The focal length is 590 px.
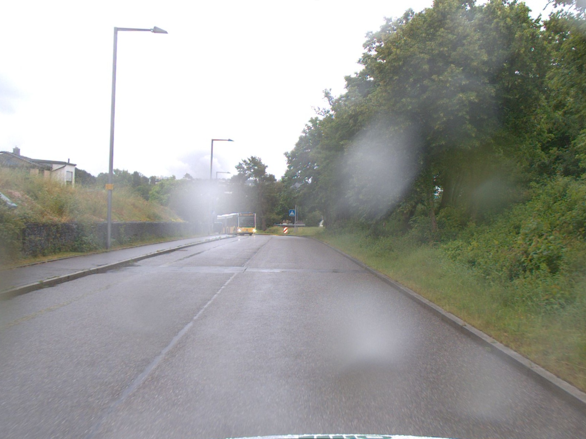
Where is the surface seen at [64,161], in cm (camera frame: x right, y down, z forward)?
(-2329, -565, 6123)

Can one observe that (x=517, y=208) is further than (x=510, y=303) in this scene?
Yes

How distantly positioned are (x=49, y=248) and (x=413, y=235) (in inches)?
558

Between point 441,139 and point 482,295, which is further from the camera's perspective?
point 441,139

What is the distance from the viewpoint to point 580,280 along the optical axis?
27.8 ft

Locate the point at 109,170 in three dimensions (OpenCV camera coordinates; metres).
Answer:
(-7.04, -1.81, 23.00)

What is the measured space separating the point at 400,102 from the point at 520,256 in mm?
9071

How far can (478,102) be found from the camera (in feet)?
64.9

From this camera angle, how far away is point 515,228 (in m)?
14.0

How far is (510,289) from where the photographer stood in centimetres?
927

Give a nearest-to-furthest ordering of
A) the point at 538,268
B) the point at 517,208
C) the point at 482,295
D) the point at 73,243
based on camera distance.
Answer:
the point at 482,295, the point at 538,268, the point at 517,208, the point at 73,243

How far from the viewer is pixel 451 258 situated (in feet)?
47.9

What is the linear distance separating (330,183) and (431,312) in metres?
36.0

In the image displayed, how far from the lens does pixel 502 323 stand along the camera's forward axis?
24.4ft

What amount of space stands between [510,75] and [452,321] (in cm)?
1320

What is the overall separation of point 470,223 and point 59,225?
12.8m

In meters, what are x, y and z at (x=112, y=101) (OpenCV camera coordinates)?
(-6.88, -4.29, 22.75)

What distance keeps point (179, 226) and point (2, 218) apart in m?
26.3

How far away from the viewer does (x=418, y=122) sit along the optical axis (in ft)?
65.9

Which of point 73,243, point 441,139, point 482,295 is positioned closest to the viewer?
point 482,295

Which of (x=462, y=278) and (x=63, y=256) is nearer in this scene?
(x=462, y=278)

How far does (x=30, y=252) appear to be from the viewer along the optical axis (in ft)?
55.8

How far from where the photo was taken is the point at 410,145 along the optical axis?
20242mm
